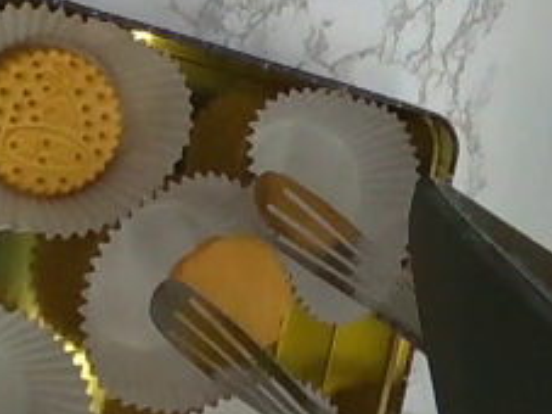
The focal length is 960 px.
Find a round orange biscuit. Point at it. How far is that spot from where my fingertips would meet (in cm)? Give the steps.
Where the fingertips would meet: pixel (186, 210), depth ≈ 14.9 cm
Round orange biscuit: pixel (44, 105), depth ≈ 30.4 cm
Forward = object depth - fingertip depth = 30.4 - 14.9 = 15.5 cm
Right of the fingertips ≈ -4.7 cm
Down from the fingertips ≈ -1.4 cm
Distance = √(forward² + right² + down²) = √(15.5² + (-4.7)² + (-1.4)²) = 16.3 cm
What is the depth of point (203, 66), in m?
0.311
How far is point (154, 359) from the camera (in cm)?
30.8
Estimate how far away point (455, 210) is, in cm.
12.6
